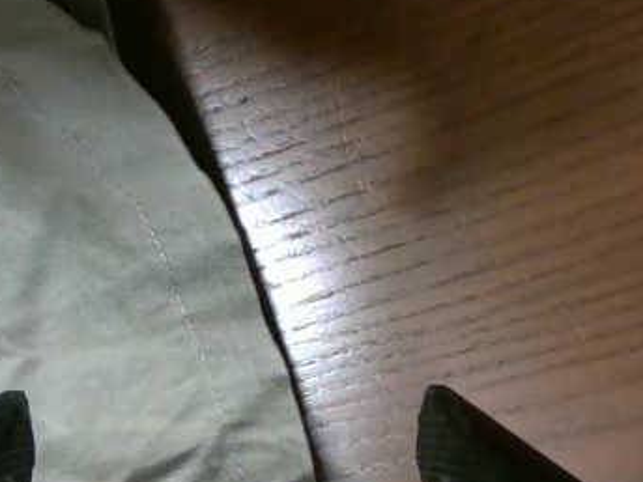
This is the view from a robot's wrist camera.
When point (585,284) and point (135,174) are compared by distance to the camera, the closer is point (135,174).
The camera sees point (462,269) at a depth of 5.2 inches.
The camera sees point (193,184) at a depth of 4.5 inches.
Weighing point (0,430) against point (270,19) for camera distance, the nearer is point (0,430).
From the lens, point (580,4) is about 4.2 inches away.
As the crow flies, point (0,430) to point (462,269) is 3.6 inches.
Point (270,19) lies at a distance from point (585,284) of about 3.4 inches.
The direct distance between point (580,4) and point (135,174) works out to 3.2 inches.
